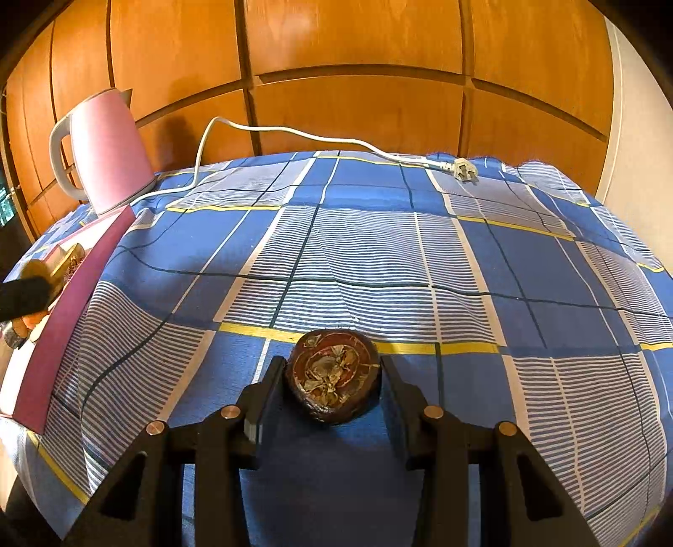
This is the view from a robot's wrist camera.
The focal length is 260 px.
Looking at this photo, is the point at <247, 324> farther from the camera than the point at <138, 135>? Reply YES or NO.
NO

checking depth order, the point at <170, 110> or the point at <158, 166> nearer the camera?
the point at <170, 110>

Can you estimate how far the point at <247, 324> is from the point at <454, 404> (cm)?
They're about 12.1 cm apart.

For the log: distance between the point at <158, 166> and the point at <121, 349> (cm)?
Estimated: 56.3 cm.

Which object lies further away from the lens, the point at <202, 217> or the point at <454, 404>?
That would be the point at <202, 217>.

